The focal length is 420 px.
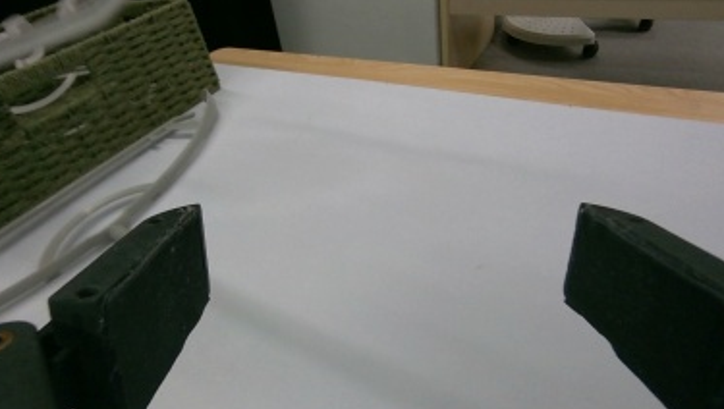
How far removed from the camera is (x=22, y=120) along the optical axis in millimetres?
375

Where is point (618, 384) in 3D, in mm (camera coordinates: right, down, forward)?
(127, 89, 211)

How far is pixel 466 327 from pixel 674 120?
0.275 metres

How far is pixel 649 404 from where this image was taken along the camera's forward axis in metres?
0.203

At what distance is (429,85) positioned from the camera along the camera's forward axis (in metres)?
0.506

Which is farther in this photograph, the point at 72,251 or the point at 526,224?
the point at 72,251

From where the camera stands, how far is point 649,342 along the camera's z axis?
0.250ft

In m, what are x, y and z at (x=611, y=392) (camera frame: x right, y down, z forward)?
(0.122, 0.092, 0.209)

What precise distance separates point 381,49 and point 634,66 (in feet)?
3.081

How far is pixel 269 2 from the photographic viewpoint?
1480mm

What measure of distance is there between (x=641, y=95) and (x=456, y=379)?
1.185 feet

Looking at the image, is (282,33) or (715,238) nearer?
(715,238)

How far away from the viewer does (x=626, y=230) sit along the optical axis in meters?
0.081

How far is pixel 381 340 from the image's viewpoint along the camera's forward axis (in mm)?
248

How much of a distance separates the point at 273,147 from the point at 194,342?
0.717ft

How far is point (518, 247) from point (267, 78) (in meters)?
0.413

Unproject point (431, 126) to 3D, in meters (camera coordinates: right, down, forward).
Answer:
(0.068, -0.077, 0.411)

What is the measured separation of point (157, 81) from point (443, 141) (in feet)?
1.102

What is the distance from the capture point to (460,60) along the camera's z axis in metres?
1.628

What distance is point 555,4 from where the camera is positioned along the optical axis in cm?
126.7

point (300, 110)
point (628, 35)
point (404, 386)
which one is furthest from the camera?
point (628, 35)

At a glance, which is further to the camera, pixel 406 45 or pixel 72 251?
pixel 406 45

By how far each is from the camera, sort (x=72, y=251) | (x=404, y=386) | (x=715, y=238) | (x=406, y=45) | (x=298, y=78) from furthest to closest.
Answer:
1. (x=406, y=45)
2. (x=298, y=78)
3. (x=72, y=251)
4. (x=715, y=238)
5. (x=404, y=386)
